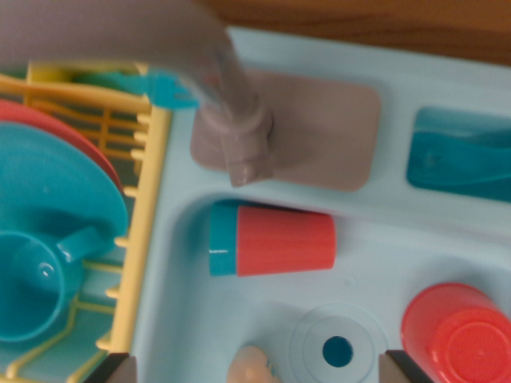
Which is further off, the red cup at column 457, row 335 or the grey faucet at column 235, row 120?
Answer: red cup
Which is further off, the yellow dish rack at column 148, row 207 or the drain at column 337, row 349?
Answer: drain
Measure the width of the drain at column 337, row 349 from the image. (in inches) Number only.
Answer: 0.7
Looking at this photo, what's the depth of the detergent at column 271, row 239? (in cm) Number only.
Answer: 26.3
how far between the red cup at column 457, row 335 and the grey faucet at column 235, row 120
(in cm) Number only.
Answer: 16.1
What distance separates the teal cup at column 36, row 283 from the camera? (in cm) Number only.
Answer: 29.9
